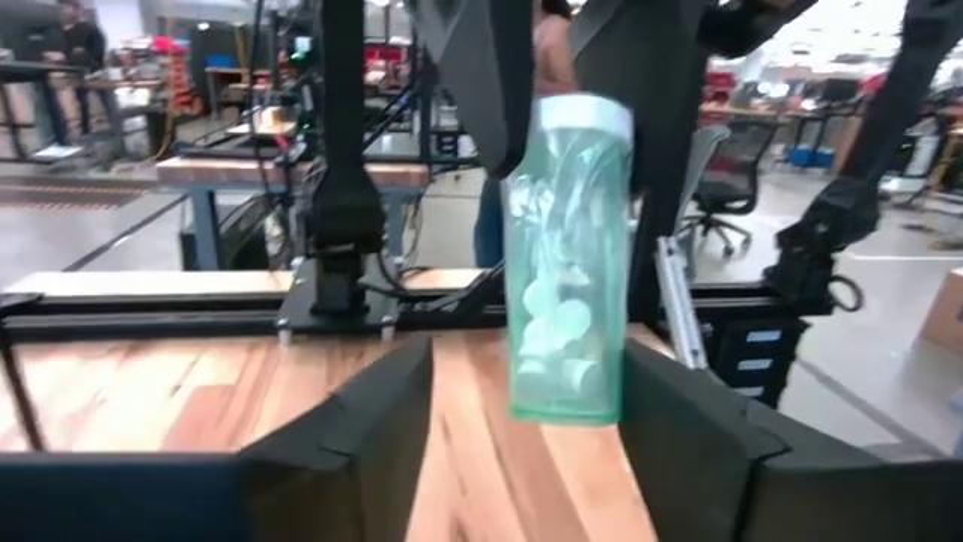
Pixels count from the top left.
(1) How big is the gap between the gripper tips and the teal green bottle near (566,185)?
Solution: 3.9 centimetres
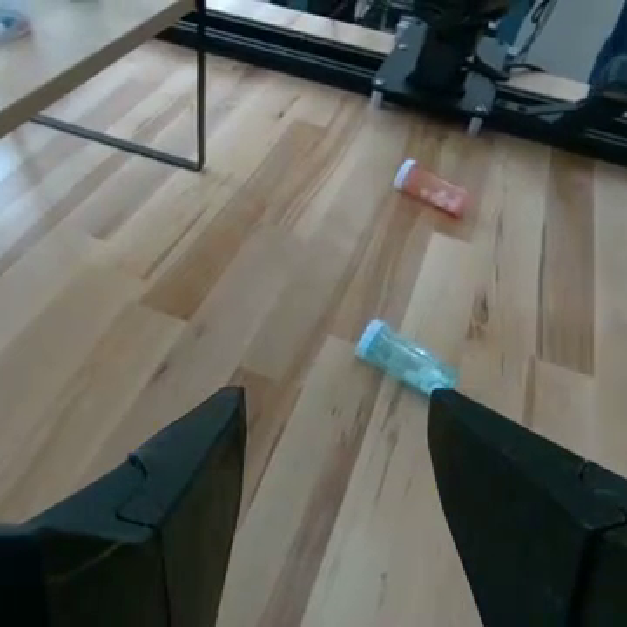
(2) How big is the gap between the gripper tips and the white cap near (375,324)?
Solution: 24.9 centimetres
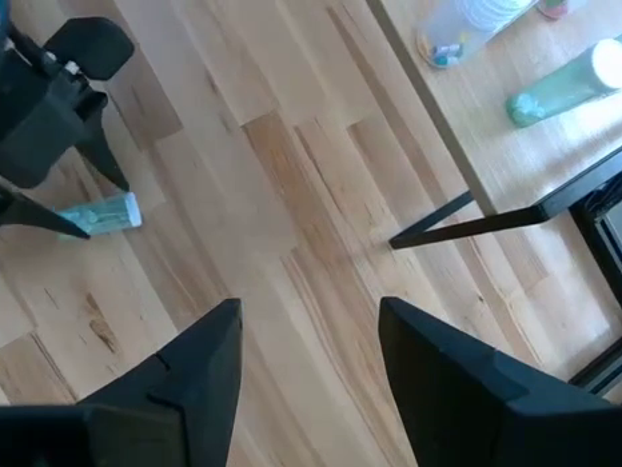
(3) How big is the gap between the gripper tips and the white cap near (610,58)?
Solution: 22.2 centimetres
